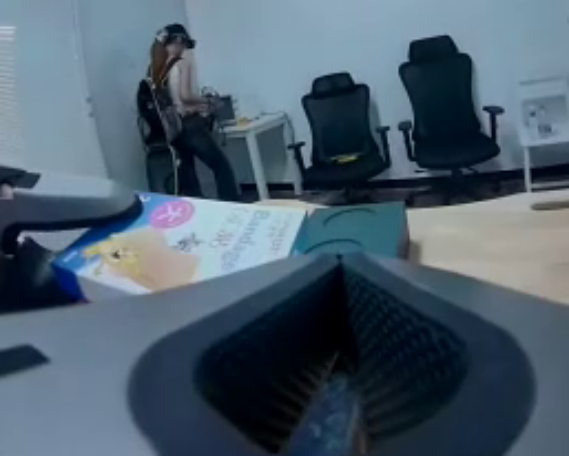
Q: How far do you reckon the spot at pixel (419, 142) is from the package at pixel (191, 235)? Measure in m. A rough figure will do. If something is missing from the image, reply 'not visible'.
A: ~2.2m.
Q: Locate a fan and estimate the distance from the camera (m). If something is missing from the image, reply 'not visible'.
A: not visible
